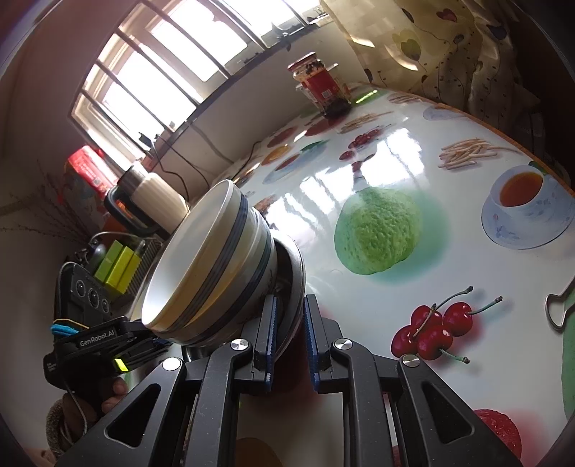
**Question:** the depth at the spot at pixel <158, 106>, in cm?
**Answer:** 54.7 centimeters.

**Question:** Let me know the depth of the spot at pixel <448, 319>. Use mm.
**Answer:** 89 millimeters.

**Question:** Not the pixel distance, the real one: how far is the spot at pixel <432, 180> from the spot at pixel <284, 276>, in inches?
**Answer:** 5.4 inches.

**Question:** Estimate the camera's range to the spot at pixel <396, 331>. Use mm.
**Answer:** 105 millimeters.

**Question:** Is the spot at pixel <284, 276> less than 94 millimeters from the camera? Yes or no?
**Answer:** No.

